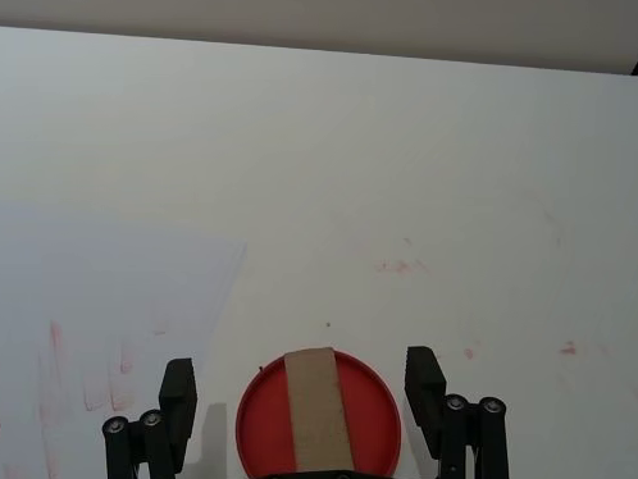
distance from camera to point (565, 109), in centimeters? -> 32.8 centimeters
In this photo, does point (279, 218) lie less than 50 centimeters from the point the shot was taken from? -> Yes
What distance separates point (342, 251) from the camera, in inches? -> 10.2 inches
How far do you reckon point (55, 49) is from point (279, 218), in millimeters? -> 245 millimeters
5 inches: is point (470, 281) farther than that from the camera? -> Yes
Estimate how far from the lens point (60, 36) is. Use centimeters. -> 38.1 centimeters
